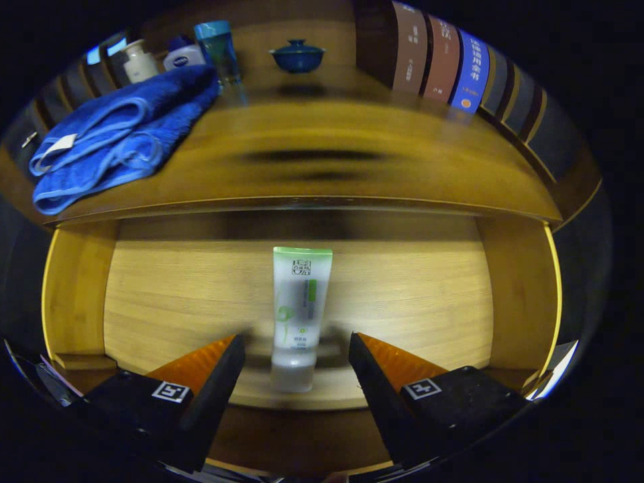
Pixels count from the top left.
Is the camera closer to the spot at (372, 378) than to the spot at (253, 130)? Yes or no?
Yes.
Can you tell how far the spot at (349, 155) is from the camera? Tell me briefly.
0.121 m or so.
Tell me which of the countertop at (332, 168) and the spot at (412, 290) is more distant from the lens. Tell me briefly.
The spot at (412, 290) lies farther out.
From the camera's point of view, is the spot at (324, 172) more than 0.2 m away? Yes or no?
No.
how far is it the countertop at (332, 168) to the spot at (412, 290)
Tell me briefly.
Straight line: 0.146 m.
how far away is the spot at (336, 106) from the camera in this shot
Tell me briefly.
It's roughly 0.148 m from the lens.
